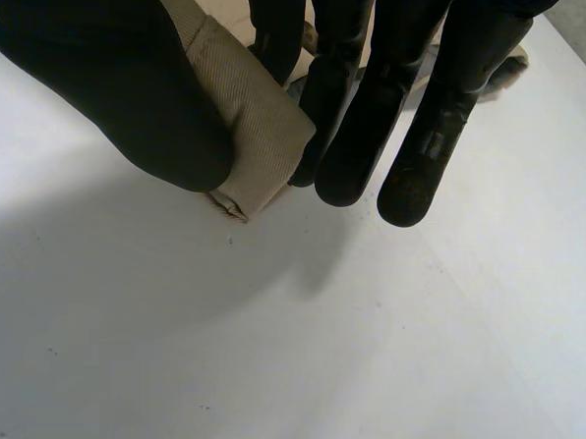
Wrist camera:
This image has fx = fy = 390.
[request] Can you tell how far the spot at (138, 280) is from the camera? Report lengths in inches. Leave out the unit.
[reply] 5.0
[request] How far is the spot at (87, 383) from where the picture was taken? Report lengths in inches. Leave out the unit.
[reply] 4.3
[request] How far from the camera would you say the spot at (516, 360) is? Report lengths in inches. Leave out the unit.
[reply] 8.1
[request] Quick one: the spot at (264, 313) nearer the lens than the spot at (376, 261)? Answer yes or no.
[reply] Yes
